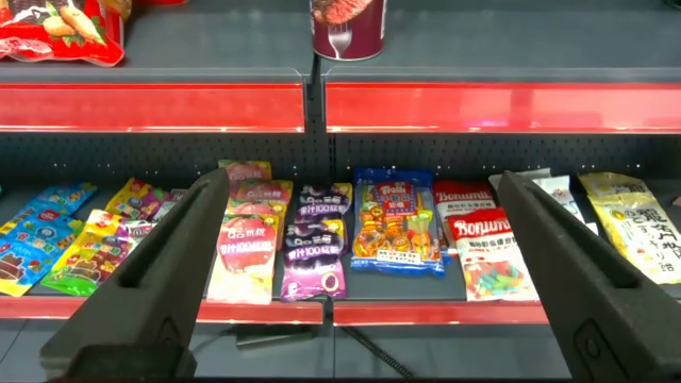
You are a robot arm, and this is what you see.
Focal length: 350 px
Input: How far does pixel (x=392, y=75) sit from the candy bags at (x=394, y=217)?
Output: 0.411 metres.
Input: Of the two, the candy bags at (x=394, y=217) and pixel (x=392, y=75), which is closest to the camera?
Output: Pixel (x=392, y=75).
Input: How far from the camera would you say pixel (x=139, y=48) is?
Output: 0.324 metres.
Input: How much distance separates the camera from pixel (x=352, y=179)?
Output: 0.757 metres.
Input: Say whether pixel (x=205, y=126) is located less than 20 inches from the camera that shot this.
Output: Yep.
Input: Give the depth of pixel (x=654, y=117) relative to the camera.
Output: 0.279 metres.
